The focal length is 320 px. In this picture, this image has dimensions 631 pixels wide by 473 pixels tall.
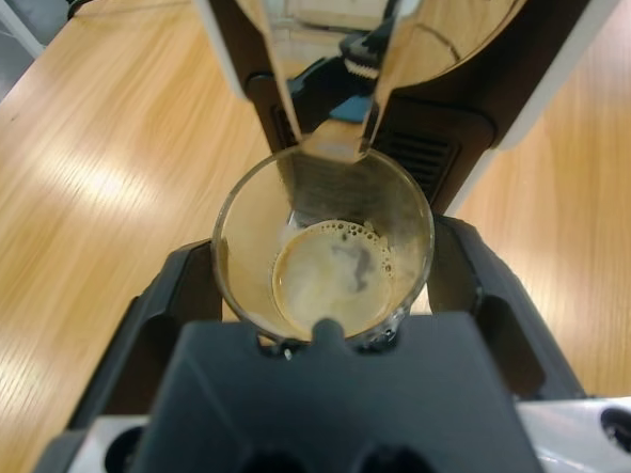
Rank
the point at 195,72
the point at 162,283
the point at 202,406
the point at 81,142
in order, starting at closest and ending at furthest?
the point at 202,406 < the point at 162,283 < the point at 81,142 < the point at 195,72

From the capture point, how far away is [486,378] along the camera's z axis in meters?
0.046

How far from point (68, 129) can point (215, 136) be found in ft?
0.434

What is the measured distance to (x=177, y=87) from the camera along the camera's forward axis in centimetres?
28.8

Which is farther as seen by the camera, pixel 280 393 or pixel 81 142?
pixel 81 142

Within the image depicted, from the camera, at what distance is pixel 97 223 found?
0.781 feet

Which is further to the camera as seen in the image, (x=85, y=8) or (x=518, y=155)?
(x=85, y=8)

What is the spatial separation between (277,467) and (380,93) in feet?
0.213

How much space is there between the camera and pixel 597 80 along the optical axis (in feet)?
0.847

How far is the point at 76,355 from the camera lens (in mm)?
200

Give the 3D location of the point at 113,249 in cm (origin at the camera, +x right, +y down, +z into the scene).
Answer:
(-14.5, 0.9, 22.8)

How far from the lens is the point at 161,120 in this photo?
275mm

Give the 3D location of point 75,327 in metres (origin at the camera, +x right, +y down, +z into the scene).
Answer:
(-0.160, 0.060, 0.207)

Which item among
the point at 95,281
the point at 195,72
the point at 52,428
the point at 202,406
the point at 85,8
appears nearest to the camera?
the point at 202,406

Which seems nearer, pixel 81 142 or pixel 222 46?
pixel 222 46

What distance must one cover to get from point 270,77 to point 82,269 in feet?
0.676

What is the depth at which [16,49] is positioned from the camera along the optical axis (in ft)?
5.086

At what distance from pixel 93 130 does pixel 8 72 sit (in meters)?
1.871

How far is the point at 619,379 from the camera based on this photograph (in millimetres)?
171

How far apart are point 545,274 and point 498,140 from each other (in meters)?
0.142

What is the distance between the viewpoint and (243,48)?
98mm

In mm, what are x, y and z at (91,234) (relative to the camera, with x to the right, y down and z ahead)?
(-165, -1, 235)

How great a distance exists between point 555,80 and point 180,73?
301mm
